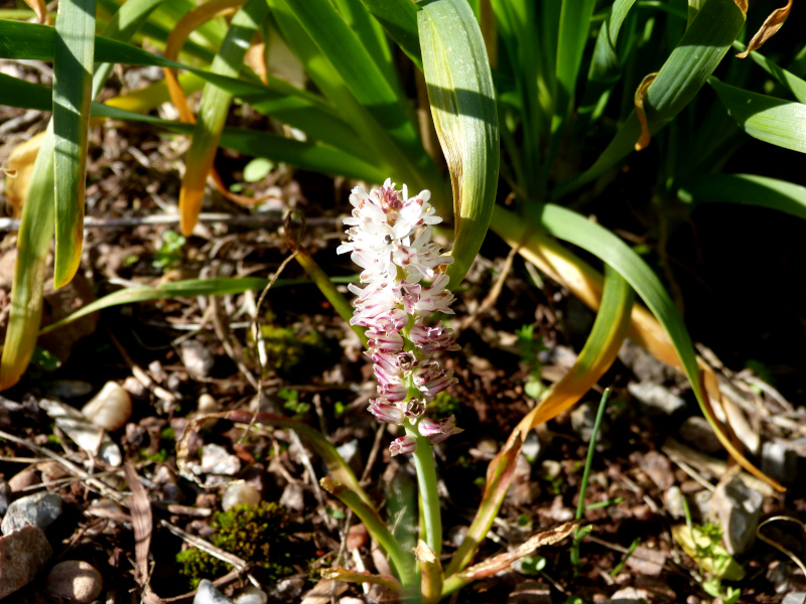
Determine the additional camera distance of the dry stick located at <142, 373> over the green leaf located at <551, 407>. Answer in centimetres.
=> 6.1 cm
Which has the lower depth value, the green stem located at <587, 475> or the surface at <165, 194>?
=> the green stem located at <587, 475>
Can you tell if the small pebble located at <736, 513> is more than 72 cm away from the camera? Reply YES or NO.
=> NO
